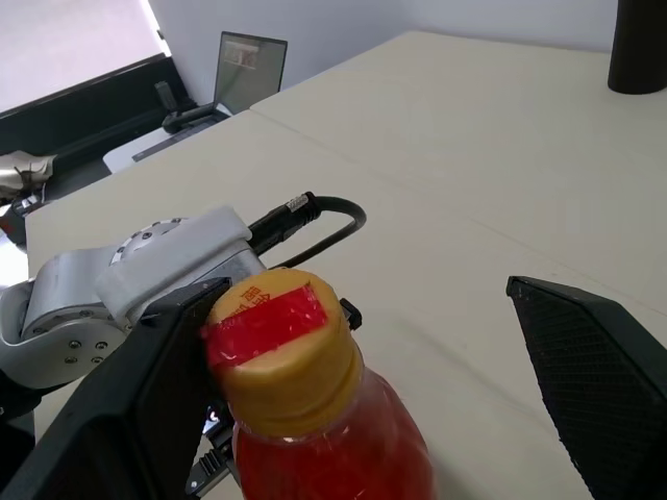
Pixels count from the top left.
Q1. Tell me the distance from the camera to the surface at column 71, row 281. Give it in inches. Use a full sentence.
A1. In camera coordinates, the surface at column 71, row 281 has a depth of 7.7 inches.

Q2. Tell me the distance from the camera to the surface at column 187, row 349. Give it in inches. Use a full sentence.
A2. In camera coordinates, the surface at column 187, row 349 has a depth of 3.0 inches.

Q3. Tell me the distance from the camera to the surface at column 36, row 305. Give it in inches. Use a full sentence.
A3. In camera coordinates, the surface at column 36, row 305 has a depth of 7.5 inches.

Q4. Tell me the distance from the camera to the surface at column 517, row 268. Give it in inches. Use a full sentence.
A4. In camera coordinates, the surface at column 517, row 268 has a depth of 12.9 inches.

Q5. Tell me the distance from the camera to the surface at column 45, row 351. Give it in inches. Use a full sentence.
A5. In camera coordinates, the surface at column 45, row 351 has a depth of 7.5 inches.

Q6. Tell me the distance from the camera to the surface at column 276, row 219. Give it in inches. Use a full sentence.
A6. In camera coordinates, the surface at column 276, row 219 has a depth of 5.8 inches.

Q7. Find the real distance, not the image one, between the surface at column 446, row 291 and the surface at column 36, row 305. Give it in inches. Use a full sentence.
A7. The estimated distance from the surface at column 36, row 305 to the surface at column 446, row 291 is 10.5 inches.

